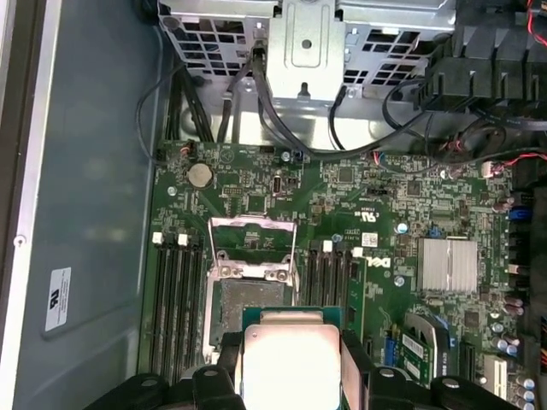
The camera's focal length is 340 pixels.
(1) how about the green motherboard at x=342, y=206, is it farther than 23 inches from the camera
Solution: No.
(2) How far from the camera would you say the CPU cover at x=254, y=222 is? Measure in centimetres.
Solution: Looks like 28 centimetres.
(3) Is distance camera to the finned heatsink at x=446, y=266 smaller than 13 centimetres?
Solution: No.
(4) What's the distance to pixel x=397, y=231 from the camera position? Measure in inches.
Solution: 11 inches, roughly.
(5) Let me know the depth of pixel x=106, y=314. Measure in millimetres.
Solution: It's about 224 millimetres away.
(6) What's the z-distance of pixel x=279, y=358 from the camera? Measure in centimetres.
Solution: Looks like 15 centimetres.
